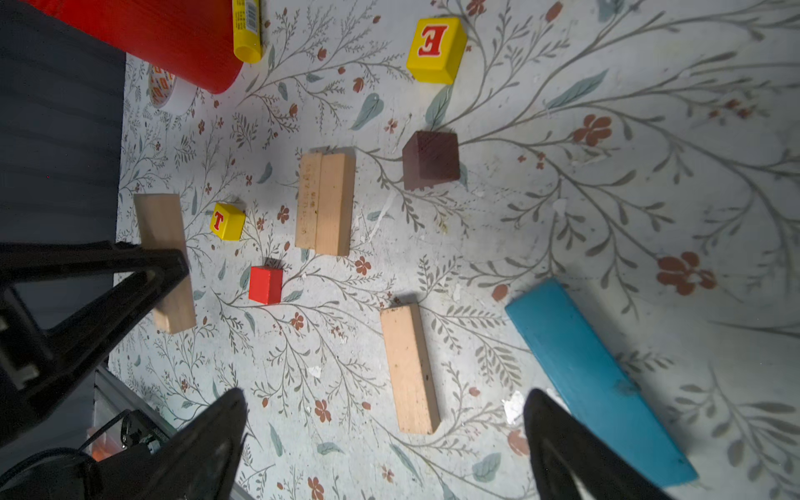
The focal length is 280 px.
[request] With respect to the picture, does the blue plank located at <601, 396> head down or up to reach the dark brown block located at <431, 148>?
[reply] Up
[request] The flowered table cover located at <618, 110> is fixed in place; which horizontal direction should the small red cube located at <265, 276> be shifted to reach it?
[reply] Right
[request] Hey, quick question: would the small red cube located at <265, 276> be narrow enough for the gripper if the fingers open to 2 cm?
[reply] Nope
